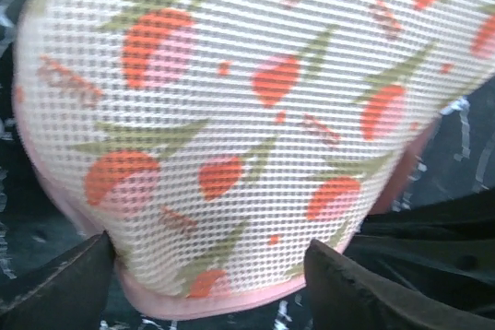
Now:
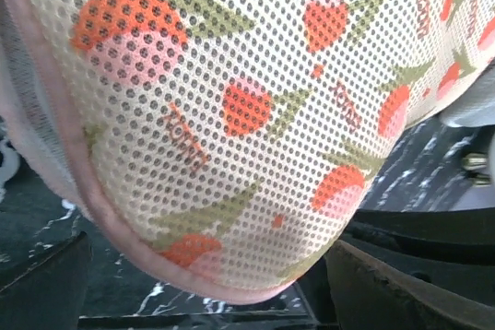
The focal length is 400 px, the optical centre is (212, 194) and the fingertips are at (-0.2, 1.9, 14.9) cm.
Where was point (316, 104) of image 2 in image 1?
[286, 142]
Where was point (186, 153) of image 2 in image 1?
[180, 228]
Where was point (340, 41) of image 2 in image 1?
[297, 85]
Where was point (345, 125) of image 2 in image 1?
[322, 147]
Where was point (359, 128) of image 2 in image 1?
[338, 143]
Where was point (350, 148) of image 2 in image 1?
[334, 163]
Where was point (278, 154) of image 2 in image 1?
[259, 193]
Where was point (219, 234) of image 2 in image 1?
[220, 265]
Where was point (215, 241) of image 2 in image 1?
[218, 271]
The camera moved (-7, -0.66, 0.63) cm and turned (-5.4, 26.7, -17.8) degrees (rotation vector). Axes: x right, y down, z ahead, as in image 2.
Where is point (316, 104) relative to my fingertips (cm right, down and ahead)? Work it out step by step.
Match in image 1: (286, 142)
Lens distortion: small
Without the rotation = (286, 142) rotated by (5.4, -26.7, 17.8) degrees = (118, 98)
Parallax in x = 118 − 316 = -198 px
Pixels from centre = 118 − 212 = -94 px
Depth = (focal length × move right − pixels from centre × move ahead) / parallax = (400 × (-7) − (-94) × 0.63) / (-198) = (-2800 − (-59.22)) / (-198) = -2740.78 / (-198) = 13.8 cm
Right of the camera = (x − centre x) × depth / focal length = (316 − 212) × 13.8 / 400 = 3.6 cm
Down from the camera = (y − centre y) × depth / focal length = (104 − 194) × 13.8 / 400 = -3.1 cm
From the fingertips = (right, down, depth) − fingertips = (3.6, -3.1, 13.8) − (-0.2, 1.9, 14.9) = (3.8, -5.0, -1.1) cm
Between the fingers? no
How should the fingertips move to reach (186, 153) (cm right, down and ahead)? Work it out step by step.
Match in image 1: (180, 228)
Lens distortion: small
Without the rotation = (180, 228) rotated by (5.4, -26.7, 17.8) degrees = (-32, 147)
Parallax in x = -32 − 186 = -218 px
Pixels from centre = -32 − 212 = -244 px
Depth = (focal length × move right − pixels from centre × move ahead) / parallax = (400 × (-7) − (-244) × 0.63) / (-218) = (-2800 − (-153.72)) / (-218) = -2646.28 / (-218) = 12.1 cm
Right of the camera = (x − centre x) × depth / focal length = (186 − 212) × 12.1 / 400 = -0.8 cm
Down from the camera = (y − centre y) × depth / focal length = (153 − 194) × 12.1 / 400 = -1.2 cm
From the fingertips = (right, down, depth) − fingertips = (-0.8, -1.2, 12.1) − (-0.2, 1.9, 14.9) = (-0.6, -3.1, -2.8) cm
Between the fingers? no
